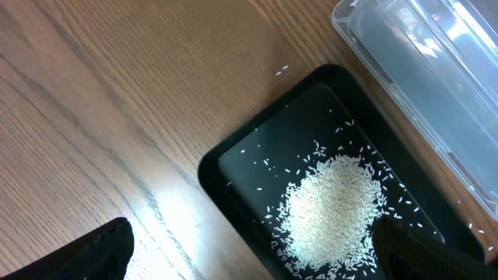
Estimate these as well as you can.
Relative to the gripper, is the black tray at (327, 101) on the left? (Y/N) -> N
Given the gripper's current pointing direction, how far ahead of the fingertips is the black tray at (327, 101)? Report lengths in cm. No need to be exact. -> 21
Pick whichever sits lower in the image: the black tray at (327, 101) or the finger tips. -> the finger tips
